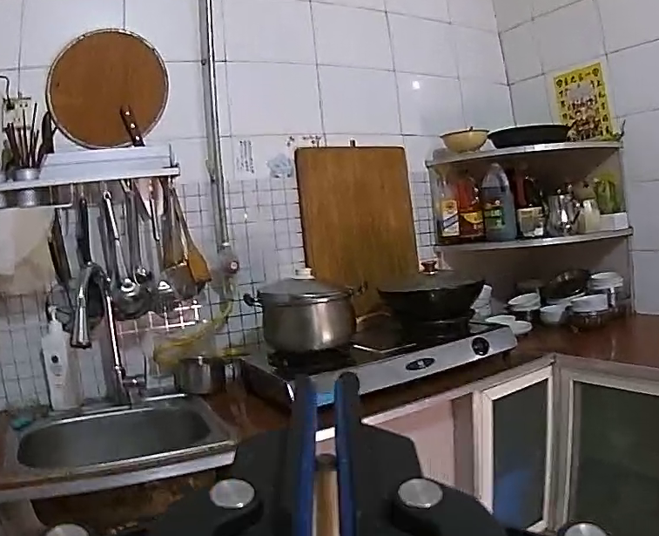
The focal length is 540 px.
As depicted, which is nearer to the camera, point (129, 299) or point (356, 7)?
point (129, 299)

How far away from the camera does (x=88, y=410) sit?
4.253ft

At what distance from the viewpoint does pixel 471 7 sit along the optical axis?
212.1 cm

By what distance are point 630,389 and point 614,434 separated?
0.17 meters

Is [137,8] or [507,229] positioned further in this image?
[507,229]

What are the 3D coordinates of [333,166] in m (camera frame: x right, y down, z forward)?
(0.015, -0.339, 1.772)

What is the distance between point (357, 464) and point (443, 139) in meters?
1.92

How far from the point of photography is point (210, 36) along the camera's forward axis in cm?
156.0

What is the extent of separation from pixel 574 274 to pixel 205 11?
1.66 metres

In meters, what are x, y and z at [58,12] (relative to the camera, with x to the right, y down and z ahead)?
(-0.824, -0.771, 1.350)

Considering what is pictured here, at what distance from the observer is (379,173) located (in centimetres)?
185.5

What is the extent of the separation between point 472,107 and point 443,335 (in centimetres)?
109.6

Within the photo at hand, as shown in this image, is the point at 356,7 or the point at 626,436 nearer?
the point at 626,436

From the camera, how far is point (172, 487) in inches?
40.96

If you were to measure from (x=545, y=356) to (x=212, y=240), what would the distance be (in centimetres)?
104.5

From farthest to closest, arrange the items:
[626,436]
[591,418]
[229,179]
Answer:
[229,179]
[591,418]
[626,436]

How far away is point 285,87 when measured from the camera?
5.605ft

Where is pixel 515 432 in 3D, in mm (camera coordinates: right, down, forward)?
(533, 473, 1424)

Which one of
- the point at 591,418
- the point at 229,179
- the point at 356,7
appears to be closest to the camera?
the point at 591,418

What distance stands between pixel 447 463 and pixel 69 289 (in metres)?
1.14

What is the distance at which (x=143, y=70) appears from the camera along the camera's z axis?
4.810 feet

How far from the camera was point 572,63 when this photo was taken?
1882mm

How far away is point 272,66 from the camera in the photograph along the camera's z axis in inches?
66.37
